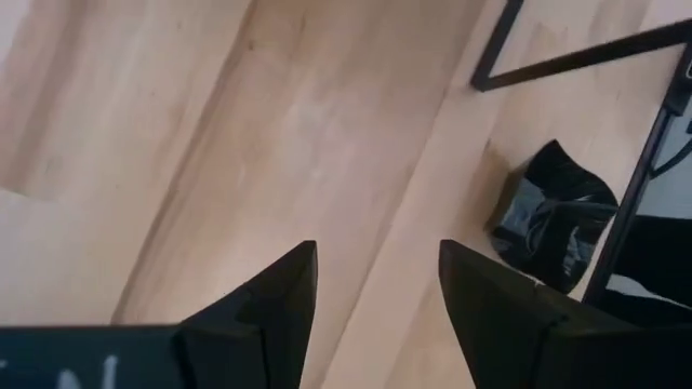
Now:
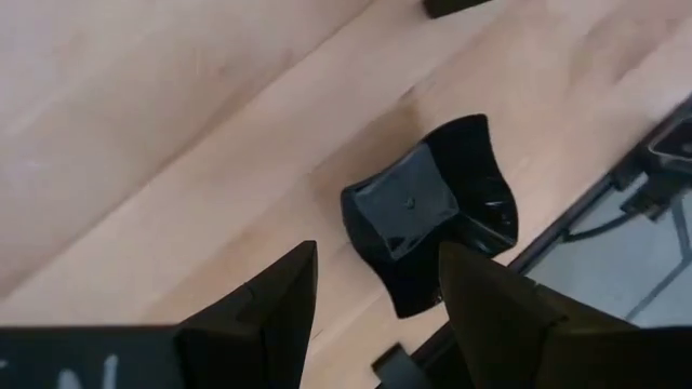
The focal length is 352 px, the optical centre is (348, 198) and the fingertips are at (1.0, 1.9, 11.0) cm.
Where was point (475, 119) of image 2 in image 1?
[548, 147]
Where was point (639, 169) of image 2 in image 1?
[686, 94]
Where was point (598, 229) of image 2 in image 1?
[677, 157]
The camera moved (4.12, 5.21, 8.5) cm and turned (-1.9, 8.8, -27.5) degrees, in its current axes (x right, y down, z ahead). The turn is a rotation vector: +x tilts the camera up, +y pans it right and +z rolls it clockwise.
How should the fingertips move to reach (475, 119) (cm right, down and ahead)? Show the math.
In image 1: (548, 147)
Lens distortion: small
Without the rotation = (548, 147) rotated by (1.9, -8.8, 27.5) degrees = (487, 219)
Disparity in y = 219 − 119 = 100 px
Pixels from centre = 219 − 198 = 21 px
Depth = (focal length × move down − pixels from centre × move ahead) / disparity = (352 × 5.21 − 21 × 8.5) / 100 = (1833.92 − 178.5) / 100 = 1655.42 / 100 = 16.6 cm
Right of the camera = (x − centre x) × depth / focal length = (475 − 348) × 16.6 / 352 = 6.0 cm
Down from the camera = (y − centre y) × depth / focal length = (119 − 198) × 16.6 / 352 = -3.7 cm
From the fingertips = (right, down, depth) − fingertips = (6.0, -3.7, 16.6) − (1.0, 1.9, 11.0) = (5.0, -5.6, 5.6) cm
Would the fingertips close on that exact spot? no
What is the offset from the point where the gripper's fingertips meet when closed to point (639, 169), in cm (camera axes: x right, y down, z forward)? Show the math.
In image 1: (686, 94)
Lens distortion: small
Without the rotation = (686, 94) rotated by (1.9, -8.8, 27.5) degrees = (607, 232)
Disparity in y = 232 − 169 = 63 px
Pixels from centre = 232 − 198 = 34 px
Depth = (focal length × move down − pixels from centre × move ahead) / disparity = (352 × 5.21 − 34 × 8.5) / 63 = (1833.92 − 289) / 63 = 1544.92 / 63 = 24.5 cm
Right of the camera ≈ 20.6 cm
Down from the camera ≈ -2.0 cm
From the fingertips = (right, down, depth) − fingertips = (20.6, -2.0, 24.5) − (1.0, 1.9, 11.0) = (19.6, -3.9, 13.5) cm
Would the fingertips close on that exact spot? no
